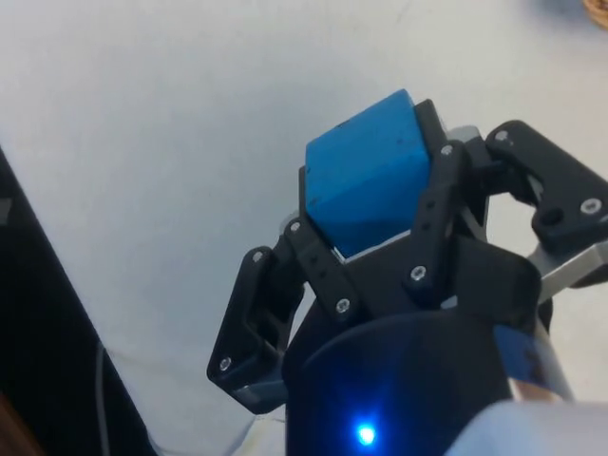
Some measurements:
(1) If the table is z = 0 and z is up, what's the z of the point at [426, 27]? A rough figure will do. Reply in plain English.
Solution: It's 0 in up.
